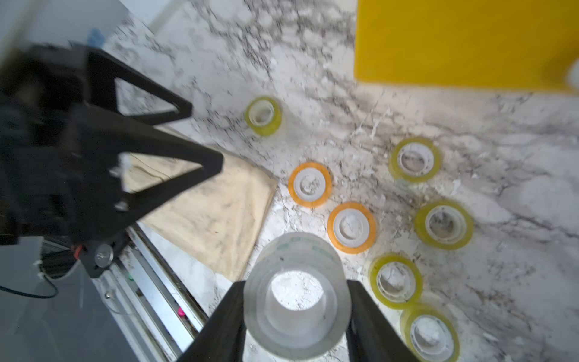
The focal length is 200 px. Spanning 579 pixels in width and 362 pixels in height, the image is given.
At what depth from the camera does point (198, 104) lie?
12.70 inches

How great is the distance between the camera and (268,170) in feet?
0.896

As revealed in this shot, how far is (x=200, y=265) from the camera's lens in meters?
0.268

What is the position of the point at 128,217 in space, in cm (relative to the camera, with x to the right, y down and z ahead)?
(-8.9, 2.0, 11.2)

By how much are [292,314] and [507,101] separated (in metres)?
0.311

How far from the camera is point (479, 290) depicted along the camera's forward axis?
199mm

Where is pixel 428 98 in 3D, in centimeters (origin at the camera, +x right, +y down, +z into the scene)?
(16.8, -9.3, 24.7)

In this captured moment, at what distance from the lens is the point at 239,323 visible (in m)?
0.079

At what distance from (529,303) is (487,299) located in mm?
33

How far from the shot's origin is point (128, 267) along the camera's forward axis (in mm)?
286

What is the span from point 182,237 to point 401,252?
0.272 m

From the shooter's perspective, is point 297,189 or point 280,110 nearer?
point 297,189

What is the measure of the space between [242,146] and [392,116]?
7.94 inches

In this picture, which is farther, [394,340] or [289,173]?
[289,173]

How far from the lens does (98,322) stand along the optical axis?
0.275 metres

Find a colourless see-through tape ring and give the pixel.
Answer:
(297, 251)

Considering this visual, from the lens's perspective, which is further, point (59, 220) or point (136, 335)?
point (136, 335)

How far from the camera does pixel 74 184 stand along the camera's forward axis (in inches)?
3.62
